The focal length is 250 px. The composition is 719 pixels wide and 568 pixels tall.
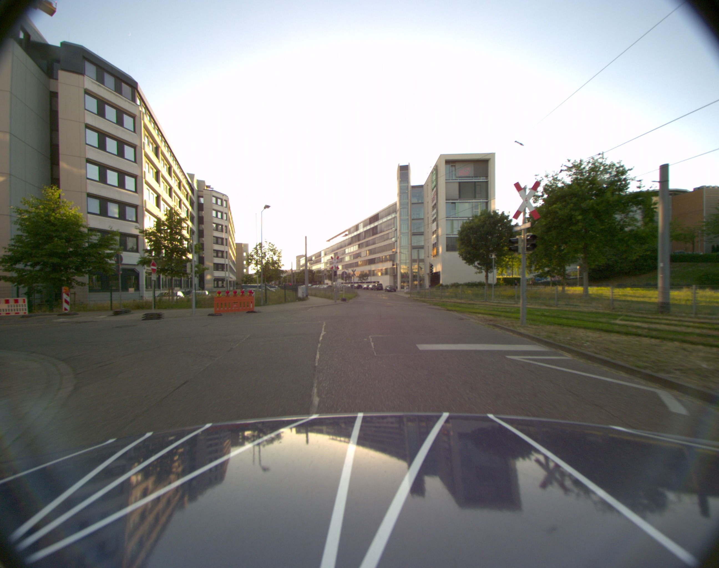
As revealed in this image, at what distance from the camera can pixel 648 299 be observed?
866 inches

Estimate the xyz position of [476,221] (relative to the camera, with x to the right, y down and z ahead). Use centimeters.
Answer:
(1442, -815, 3160)

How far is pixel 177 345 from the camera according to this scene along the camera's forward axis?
24.4ft

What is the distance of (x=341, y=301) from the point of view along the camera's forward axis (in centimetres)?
2426

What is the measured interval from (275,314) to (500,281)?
44.4 metres

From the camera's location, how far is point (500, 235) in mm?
30333

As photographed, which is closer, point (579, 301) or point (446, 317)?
point (446, 317)

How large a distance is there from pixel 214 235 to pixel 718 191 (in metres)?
118

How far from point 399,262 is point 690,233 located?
5968cm

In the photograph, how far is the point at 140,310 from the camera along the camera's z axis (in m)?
16.7

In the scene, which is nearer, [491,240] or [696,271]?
[491,240]

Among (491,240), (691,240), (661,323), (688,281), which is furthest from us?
(691,240)

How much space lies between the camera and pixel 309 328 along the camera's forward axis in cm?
965

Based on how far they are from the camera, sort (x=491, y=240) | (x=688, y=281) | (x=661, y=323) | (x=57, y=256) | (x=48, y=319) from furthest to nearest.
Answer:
(x=688, y=281), (x=491, y=240), (x=57, y=256), (x=48, y=319), (x=661, y=323)

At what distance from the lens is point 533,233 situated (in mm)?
21380

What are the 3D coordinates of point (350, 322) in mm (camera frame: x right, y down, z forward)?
(-460, 1531, 10963)

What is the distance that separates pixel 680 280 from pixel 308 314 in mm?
59841

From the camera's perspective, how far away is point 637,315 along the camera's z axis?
1135cm

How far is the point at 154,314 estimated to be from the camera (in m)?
15.0

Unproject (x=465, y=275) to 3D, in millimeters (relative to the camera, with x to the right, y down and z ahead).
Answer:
(18694, -1970, 44938)

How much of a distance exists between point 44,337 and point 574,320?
2001cm

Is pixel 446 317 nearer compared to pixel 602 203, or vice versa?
pixel 446 317

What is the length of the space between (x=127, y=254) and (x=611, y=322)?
37.5m
